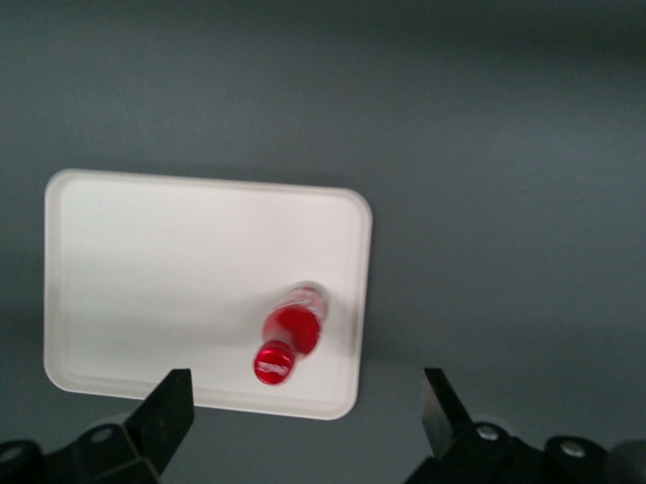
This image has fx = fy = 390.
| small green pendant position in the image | no small green pendant in view |
